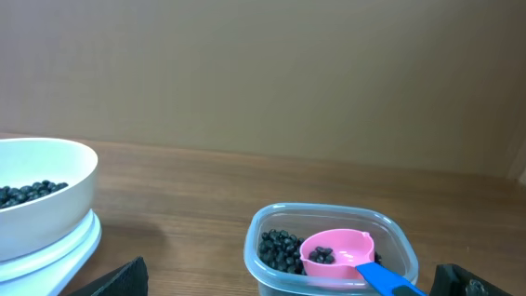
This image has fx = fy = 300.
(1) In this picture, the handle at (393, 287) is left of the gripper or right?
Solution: right
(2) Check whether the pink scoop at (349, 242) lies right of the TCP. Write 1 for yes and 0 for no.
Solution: 1
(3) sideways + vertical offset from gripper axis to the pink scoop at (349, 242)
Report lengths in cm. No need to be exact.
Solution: 6 right, 14 down
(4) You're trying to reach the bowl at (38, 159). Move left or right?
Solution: left
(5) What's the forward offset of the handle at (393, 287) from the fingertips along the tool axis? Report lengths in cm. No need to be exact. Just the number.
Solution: 10
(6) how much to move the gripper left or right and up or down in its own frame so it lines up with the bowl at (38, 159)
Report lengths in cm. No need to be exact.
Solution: 31 left, 7 down
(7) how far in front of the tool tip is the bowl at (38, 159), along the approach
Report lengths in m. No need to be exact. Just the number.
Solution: 0.25
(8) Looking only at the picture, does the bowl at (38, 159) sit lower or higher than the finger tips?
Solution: higher
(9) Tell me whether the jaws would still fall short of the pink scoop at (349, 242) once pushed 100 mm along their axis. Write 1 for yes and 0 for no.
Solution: 1
